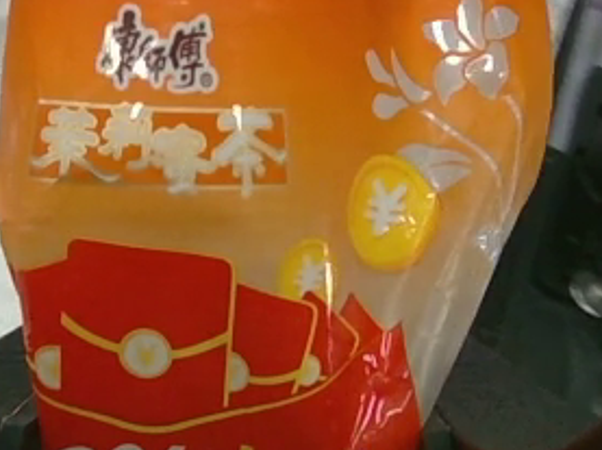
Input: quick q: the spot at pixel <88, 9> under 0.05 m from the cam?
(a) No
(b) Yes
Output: (a) No
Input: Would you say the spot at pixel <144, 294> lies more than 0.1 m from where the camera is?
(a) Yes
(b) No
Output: (b) No
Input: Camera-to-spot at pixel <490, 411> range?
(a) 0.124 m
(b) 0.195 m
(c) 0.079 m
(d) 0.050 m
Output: (c) 0.079 m
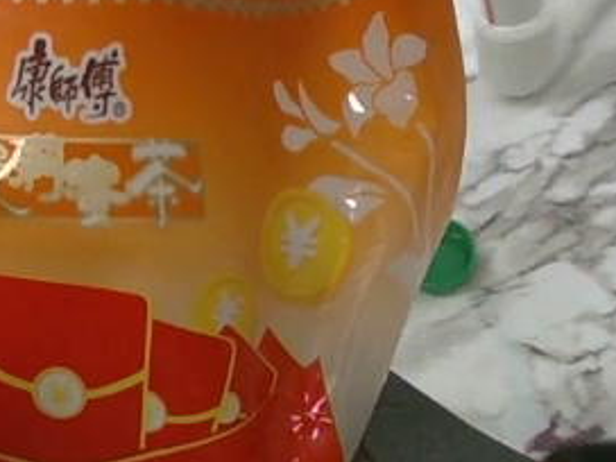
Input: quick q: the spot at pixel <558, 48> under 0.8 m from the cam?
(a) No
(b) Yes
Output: (b) Yes
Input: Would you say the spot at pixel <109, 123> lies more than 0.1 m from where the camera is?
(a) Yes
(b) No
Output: (b) No
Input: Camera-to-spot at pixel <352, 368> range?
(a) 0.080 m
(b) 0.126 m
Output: (a) 0.080 m
